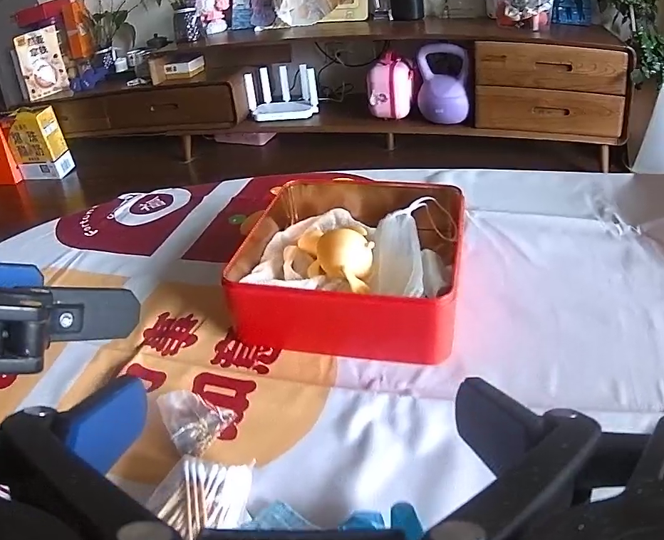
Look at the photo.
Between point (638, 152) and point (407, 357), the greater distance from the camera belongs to point (638, 152).
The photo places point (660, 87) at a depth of 1.34 m.
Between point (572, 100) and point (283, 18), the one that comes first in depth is point (572, 100).
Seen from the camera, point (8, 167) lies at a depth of 2.03 m.
